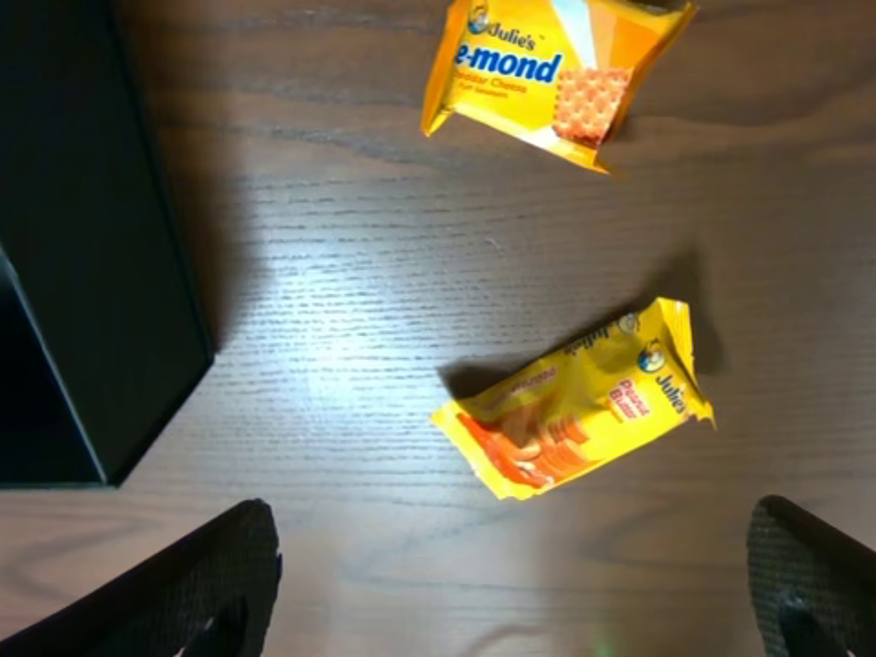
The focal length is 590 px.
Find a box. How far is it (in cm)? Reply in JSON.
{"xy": [68, 347], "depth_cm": 17.3}
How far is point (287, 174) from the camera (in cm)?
22.4
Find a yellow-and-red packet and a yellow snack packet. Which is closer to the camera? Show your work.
Yellow-and-red packet: at (542, 61), depth ≈ 18.2 cm
Yellow snack packet: at (604, 393), depth ≈ 24.0 cm
Compare the depths: 18.2 < 24.0
Closer to the camera: yellow-and-red packet
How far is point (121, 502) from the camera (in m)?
0.305
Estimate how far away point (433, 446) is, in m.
0.289
